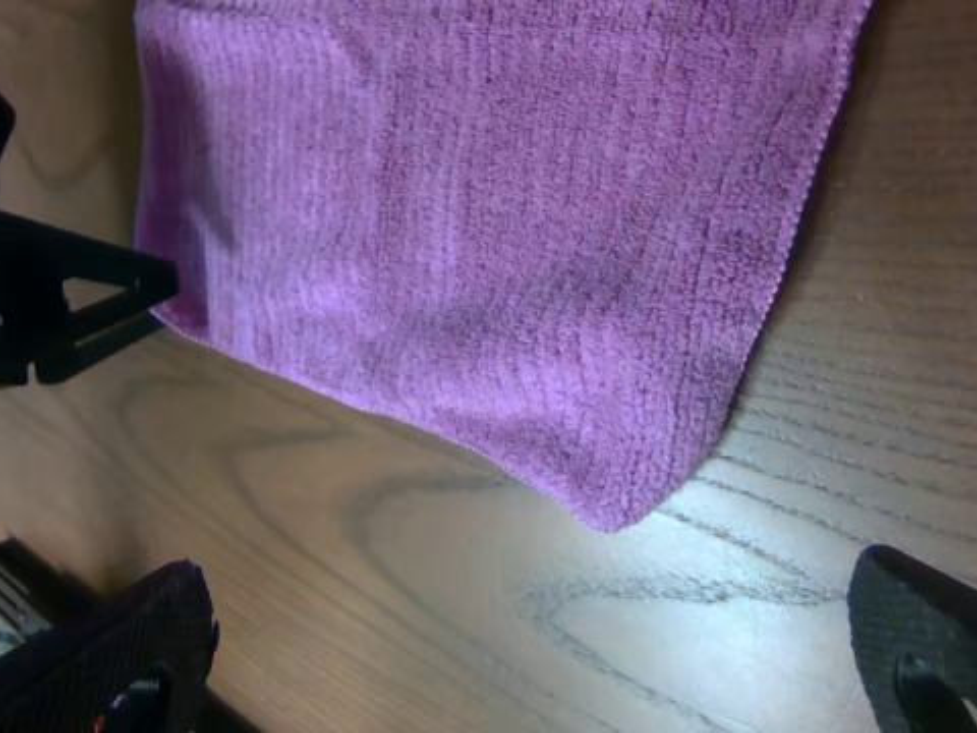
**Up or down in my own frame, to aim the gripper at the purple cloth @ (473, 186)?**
Up.

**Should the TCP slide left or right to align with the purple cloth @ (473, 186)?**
Left.

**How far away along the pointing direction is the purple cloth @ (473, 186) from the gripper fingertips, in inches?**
5.8 in.

